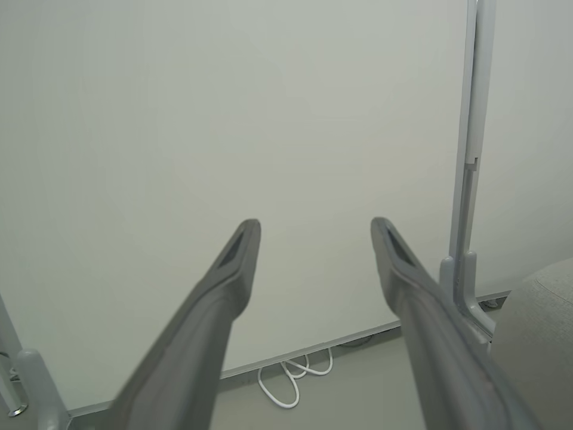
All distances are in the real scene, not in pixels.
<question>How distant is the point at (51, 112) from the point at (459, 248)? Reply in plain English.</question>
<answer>Just about 931 mm.</answer>
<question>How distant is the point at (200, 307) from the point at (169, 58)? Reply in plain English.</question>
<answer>Just about 542 mm.</answer>
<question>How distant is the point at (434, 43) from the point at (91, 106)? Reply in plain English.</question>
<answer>Just about 664 mm.</answer>
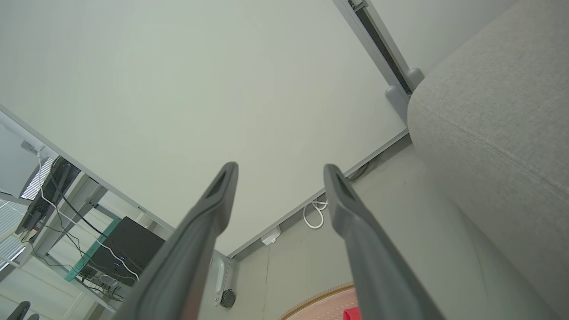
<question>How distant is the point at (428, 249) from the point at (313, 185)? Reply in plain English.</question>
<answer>Just about 411 mm.</answer>
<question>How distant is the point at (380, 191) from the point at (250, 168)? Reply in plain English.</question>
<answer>Just about 462 mm.</answer>
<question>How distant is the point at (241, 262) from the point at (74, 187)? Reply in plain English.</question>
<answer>Just about 859 mm.</answer>
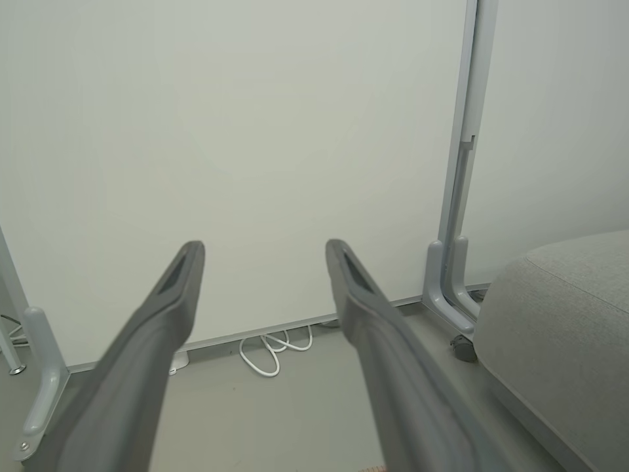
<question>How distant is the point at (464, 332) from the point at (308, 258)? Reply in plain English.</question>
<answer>Just about 425 mm.</answer>
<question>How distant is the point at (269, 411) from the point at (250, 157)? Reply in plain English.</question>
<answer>Just about 538 mm.</answer>
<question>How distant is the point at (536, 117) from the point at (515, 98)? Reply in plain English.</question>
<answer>Just about 85 mm.</answer>
